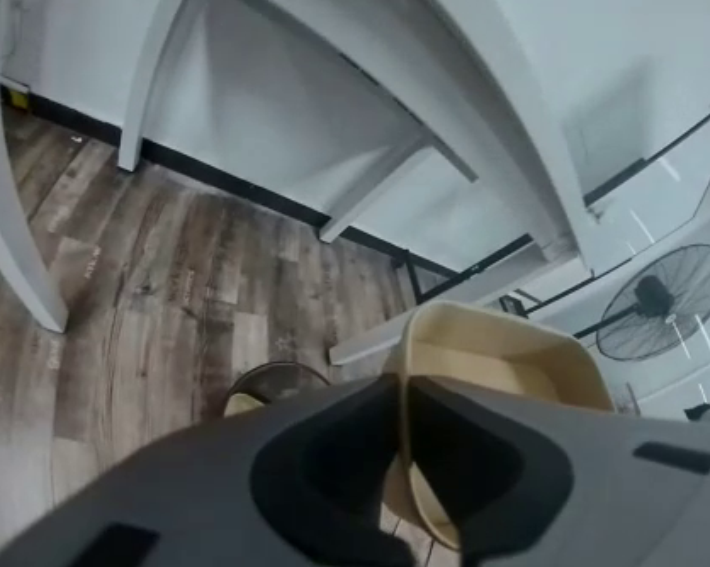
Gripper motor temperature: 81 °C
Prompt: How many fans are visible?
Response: One fan

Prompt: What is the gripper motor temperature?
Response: The gripper motor temperature is 81 °C.

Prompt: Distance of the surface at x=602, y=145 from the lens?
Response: Roughly 72.3 cm.

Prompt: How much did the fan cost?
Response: I can't tell the fan's price from a photo.

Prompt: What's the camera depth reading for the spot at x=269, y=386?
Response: 69.8 cm or so.

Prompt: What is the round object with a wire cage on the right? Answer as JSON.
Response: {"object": "fan"}

